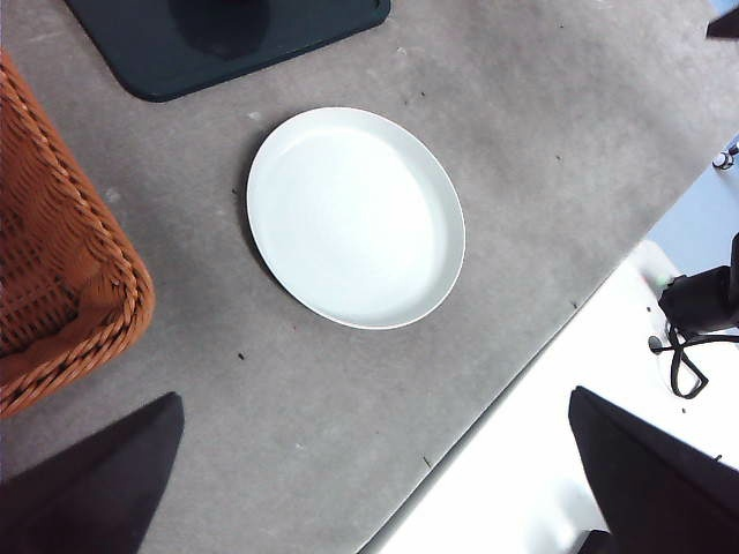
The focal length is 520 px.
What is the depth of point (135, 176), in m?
0.361
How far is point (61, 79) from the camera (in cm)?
35.8
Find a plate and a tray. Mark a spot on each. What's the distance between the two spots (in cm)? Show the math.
Plate: pixel (355, 216), depth ≈ 42.3 cm
Tray: pixel (150, 46), depth ≈ 38.5 cm
Difference in the image plane ≈ 19.0 cm
Depth difference = 42.3 - 38.5 = 3.8 cm
Straight-line distance = √(difference in the image plane² + depth difference²) = √(19.0² + 3.8²) = 19.4 cm
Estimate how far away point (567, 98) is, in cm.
59.3
